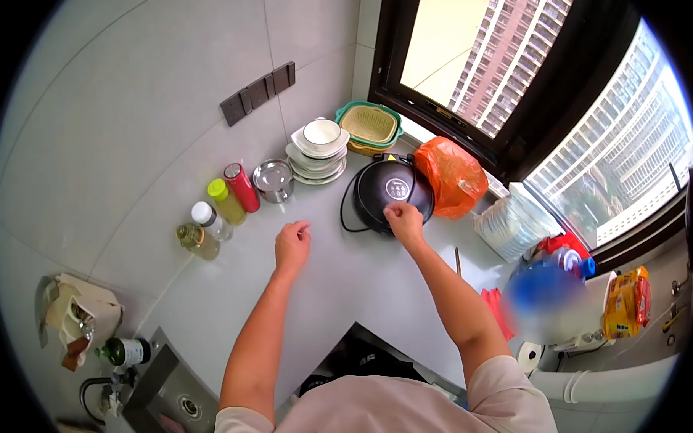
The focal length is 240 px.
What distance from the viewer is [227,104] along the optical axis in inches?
20.08

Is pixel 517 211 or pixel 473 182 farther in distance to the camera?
pixel 473 182

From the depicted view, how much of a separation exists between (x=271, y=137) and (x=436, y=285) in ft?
2.28

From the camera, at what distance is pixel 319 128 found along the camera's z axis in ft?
2.50

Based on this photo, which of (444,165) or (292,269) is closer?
(292,269)

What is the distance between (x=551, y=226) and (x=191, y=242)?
1.16m

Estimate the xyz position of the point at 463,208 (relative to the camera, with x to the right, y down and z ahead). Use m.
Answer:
(0.428, -0.029, 0.783)

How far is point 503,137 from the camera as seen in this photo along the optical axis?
0.72 metres

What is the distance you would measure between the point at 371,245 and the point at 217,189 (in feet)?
1.69

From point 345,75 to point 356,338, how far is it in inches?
56.94

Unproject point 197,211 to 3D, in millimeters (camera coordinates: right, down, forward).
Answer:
(-420, -16, 565)

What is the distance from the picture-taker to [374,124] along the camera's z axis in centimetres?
95.5

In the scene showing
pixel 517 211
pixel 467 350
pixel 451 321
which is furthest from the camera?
pixel 517 211

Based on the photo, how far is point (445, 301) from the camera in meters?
0.42

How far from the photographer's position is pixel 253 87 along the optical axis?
0.54 metres

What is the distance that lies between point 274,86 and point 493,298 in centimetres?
103.2

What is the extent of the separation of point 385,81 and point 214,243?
94.2cm

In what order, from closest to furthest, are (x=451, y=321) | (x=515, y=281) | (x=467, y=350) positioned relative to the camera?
(x=467, y=350), (x=451, y=321), (x=515, y=281)

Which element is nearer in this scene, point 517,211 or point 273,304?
point 273,304

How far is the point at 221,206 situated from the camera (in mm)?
717

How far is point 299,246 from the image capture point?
50.0 cm

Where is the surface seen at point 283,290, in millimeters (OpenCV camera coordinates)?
(-123, 145, 432)

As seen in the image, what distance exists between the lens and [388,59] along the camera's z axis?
0.80 m
